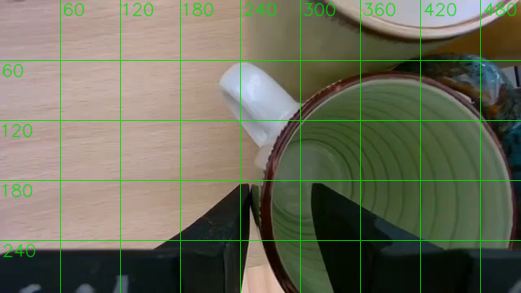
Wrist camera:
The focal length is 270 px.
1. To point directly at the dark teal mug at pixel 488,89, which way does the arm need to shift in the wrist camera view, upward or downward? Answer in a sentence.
Shift up, then it points at the dark teal mug at pixel 488,89.
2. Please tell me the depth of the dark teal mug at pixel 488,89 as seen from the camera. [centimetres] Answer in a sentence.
The dark teal mug at pixel 488,89 sits about 9.4 centimeters away.
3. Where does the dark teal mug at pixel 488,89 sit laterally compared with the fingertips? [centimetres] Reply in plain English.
7.2 centimeters right to line up with the dark teal mug at pixel 488,89.
